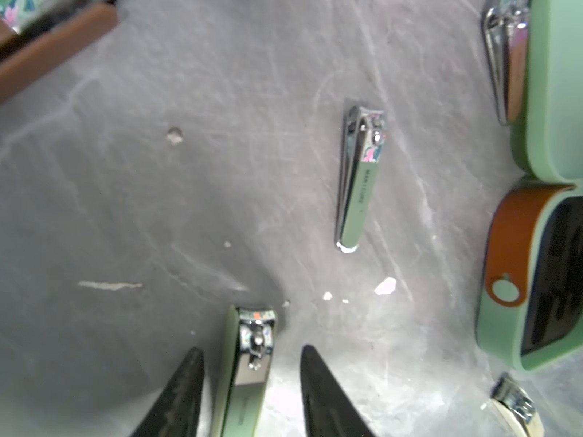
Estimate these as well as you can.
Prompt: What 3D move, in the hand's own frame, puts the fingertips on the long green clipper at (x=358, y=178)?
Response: Right: 4.4 centimeters, up: 5.6 centimeters, forward: 3.8 centimeters.

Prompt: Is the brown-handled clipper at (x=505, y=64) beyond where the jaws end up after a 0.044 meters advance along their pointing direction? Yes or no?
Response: Yes.

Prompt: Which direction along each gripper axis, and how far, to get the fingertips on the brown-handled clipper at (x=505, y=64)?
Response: Right: 12.9 centimeters, up: 9.8 centimeters, forward: 8.4 centimeters.

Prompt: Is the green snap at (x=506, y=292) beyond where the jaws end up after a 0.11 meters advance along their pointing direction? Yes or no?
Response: No.

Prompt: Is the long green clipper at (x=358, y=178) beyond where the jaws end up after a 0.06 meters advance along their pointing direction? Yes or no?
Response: No.

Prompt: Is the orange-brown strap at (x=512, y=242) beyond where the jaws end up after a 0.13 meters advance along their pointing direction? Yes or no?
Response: No.

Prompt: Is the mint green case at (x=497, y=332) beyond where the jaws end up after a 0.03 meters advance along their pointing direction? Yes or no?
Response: Yes.

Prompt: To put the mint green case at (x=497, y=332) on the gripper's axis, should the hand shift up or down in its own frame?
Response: Down.

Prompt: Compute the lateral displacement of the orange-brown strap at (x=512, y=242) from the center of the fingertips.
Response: Right: 14.5 centimeters.

